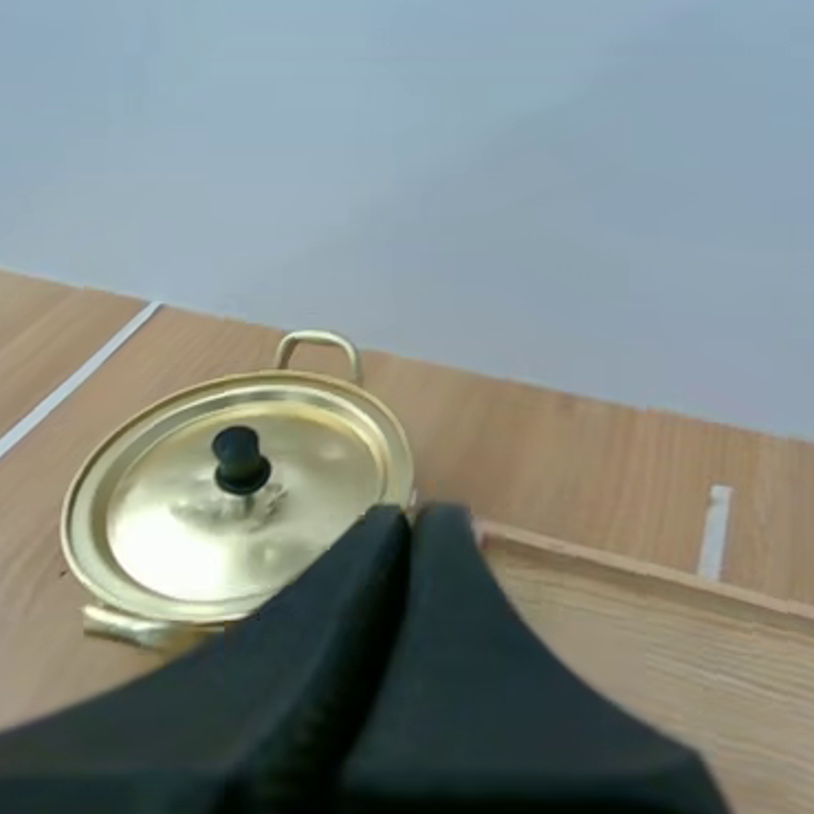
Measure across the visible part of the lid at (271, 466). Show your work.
Physical span: about 16.8 cm
Endpoints: (79, 580), (380, 403)
Span in the image = sqrt((380 - 79)^2 + (580 - 403)^2) = 349 px
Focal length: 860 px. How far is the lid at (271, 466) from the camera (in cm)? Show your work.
Depth = focal length * physical span / span in the image = 860 * 16.8 / 349 = 41.4 cm
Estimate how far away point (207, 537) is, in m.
0.398
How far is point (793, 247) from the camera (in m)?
0.485
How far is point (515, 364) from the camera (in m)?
0.600
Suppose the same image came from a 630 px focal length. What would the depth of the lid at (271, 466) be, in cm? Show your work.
Depth = focal length * physical span / span in the image = 630 * 16.8 / 349 = 30.3 cm
